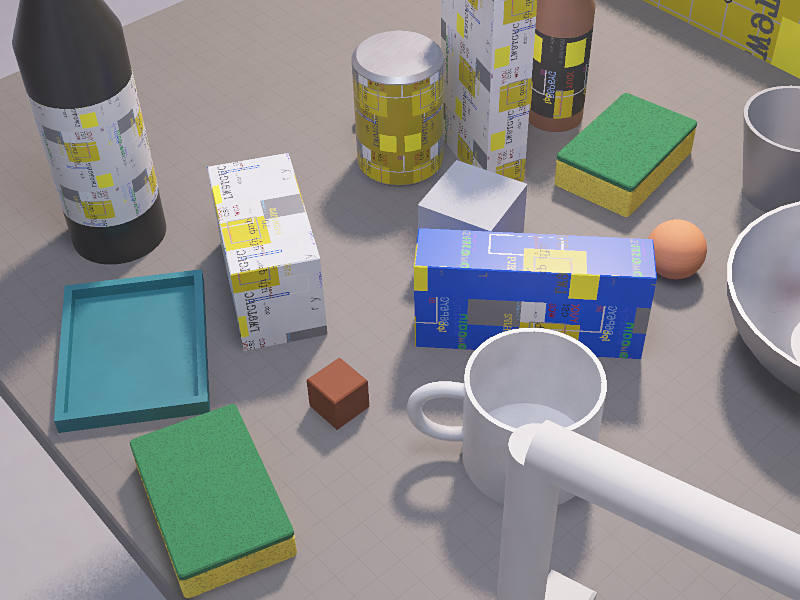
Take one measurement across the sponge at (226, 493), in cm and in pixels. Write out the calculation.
Actual size ≈ 7.4 cm
Edge pixels: (156, 520), (269, 478)
Size in the image = √((269 - 156)² + (520 - 478)²) = 121 px
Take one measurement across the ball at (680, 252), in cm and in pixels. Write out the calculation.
Actual size ≈ 4.3 cm
Edge pixels: (672, 220), (686, 276)
Size in the image = √((686 - 672)² + (276 - 220)²) = 58 px
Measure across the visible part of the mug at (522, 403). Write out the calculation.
Actual size ≈ 10.3 cm
Edge pixels: (462, 444), (595, 356)
Size in the image = √((595 - 462)² + (444 - 356)²) = 159 px
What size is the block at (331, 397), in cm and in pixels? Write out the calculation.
Actual size ≈ 4.1 cm
Edge pixels: (315, 409), (362, 376)
Size in the image = √((362 - 315)² + (409 - 376)²) = 57 px
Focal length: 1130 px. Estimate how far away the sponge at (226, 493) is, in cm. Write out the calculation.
Depth = focal length · actual size / size in the image = 1130 · 7.4 / 121 = 69.1 cm
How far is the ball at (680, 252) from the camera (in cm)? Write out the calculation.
Depth = focal length · actual size / size in the image = 1130 · 4.3 / 58 = 83.8 cm
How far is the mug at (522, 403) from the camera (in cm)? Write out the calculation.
Depth = focal length · actual size / size in the image = 1130 · 10.3 / 159 = 73.2 cm
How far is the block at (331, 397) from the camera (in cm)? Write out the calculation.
Depth = focal length · actual size / size in the image = 1130 · 4.1 / 57 = 81.3 cm
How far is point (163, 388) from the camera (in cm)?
80.3
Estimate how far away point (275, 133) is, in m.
1.015
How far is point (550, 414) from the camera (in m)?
0.778
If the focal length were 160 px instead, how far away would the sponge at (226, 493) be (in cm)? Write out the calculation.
Depth = focal length · actual size / size in the image = 160 · 7.4 / 121 = 9.8 cm
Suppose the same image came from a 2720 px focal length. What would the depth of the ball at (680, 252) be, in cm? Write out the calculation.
Depth = focal length · actual size / size in the image = 2720 · 4.3 / 58 = 201.7 cm
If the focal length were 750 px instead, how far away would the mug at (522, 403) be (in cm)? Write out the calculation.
Depth = focal length · actual size / size in the image = 750 · 10.3 / 159 = 48.6 cm
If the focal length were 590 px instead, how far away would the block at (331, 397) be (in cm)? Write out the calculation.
Depth = focal length · actual size / size in the image = 590 · 4.1 / 57 = 42.4 cm
